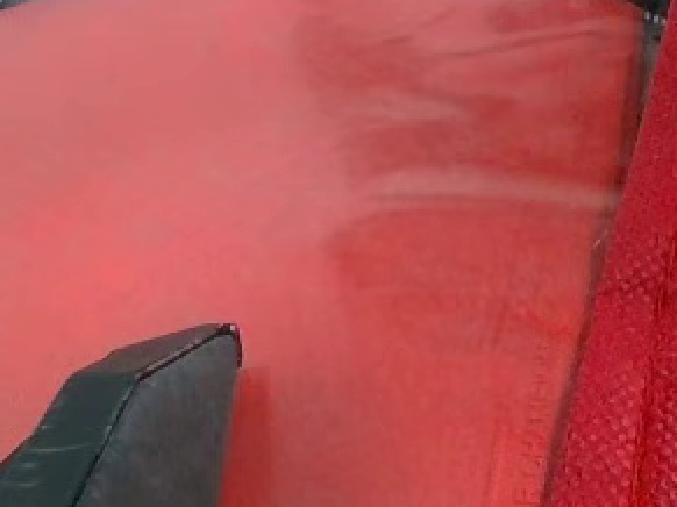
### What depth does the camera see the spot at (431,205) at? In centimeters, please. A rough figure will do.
Its depth is about 13 centimeters.

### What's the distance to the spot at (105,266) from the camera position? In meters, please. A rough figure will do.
Approximately 0.13 meters.

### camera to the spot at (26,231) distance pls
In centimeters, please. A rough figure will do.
About 14 centimeters from the camera.

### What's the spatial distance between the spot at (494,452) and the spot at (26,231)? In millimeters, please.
About 75 millimeters apart.

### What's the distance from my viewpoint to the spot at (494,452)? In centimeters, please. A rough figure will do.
The spot at (494,452) sits about 10 centimeters away.

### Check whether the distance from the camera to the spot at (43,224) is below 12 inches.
Yes.

